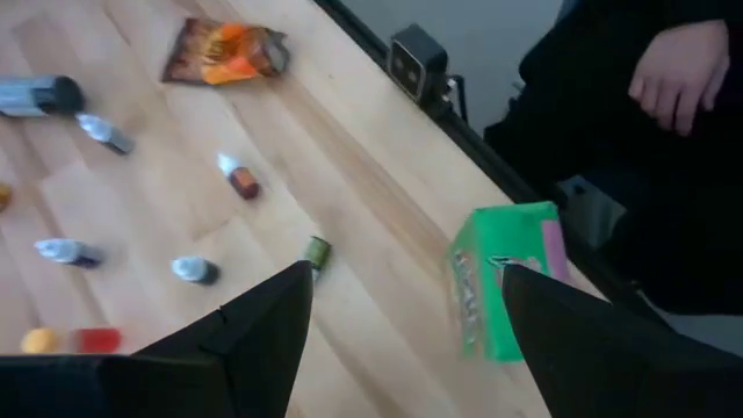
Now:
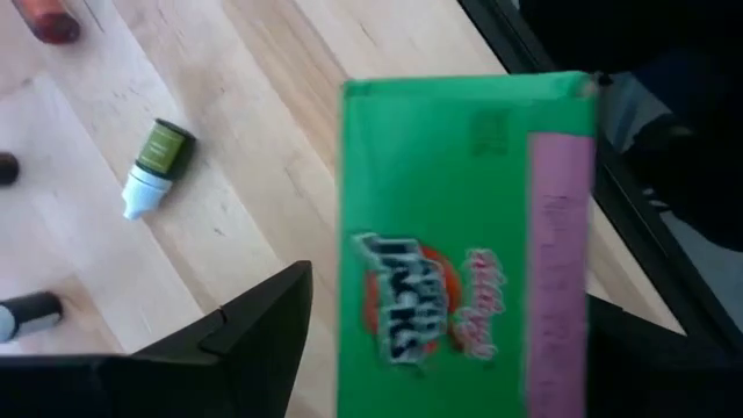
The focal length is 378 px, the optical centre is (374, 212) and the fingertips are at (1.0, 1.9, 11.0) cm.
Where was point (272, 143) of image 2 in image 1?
[375, 245]
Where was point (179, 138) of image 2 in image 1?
[325, 245]
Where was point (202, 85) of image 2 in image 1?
[331, 216]
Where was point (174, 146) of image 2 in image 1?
[322, 250]
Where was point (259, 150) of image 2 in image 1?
[368, 249]
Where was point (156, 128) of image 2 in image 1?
[312, 240]
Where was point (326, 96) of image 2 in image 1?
[405, 216]
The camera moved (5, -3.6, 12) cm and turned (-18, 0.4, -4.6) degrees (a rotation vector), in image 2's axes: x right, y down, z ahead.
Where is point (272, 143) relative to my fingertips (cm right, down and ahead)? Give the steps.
In image 1: (375, 245)
Lens distortion: small
With the camera's turn undone = (375, 245) rotated by (18, -0.4, 4.6) degrees = (375, 125)
Shift in x = 375 - 272 = 103 px
Pixels from centre = 375 - 374 = 1 px
Depth = (focal length * move right - pixels from centre * move ahead) / shift = (378 * 5 - 1 * 12) / 103 = (1890 - 12) / 103 = 1878 / 103 = 18.2 cm
Right of the camera = (x - centre x) * depth / focal length = (272 - 374) * 18.2 / 378 = -4.9 cm
Down from the camera = (y - centre y) * depth / focal length = (143 - 212) * 18.2 / 378 = -3.3 cm
Offset = (right, down, depth) - fingertips = (-4.9, -3.3, 18.2) - (1.0, 1.9, 11.0) = (-5.9, -5.2, 7.2) cm
Would closing now pinch that exact spot? no
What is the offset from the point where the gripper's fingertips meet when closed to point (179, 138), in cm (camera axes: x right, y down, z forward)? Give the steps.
In image 1: (325, 245)
Lens distortion: small
With the camera's turn undone = (325, 245) rotated by (18, -0.4, 4.6) degrees = (323, 120)
Shift in x = 323 - 179 = 144 px
Pixels from centre = 323 - 374 = -51 px
Depth = (focal length * move right - pixels from centre * move ahead) / shift = (378 * 5 - (-51) * 12) / 144 = (1890 - (-612)) / 144 = 2502 / 144 = 17.4 cm
Right of the camera = (x - centre x) * depth / focal length = (179 - 374) * 17.4 / 378 = -9.0 cm
Down from the camera = (y - centre y) * depth / focal length = (138 - 212) * 17.4 / 378 = -3.4 cm
Offset = (right, down, depth) - fingertips = (-9.0, -3.4, 17.4) - (1.0, 1.9, 11.0) = (-10.0, -5.3, 6.4) cm
Would closing now pinch that exact spot? no
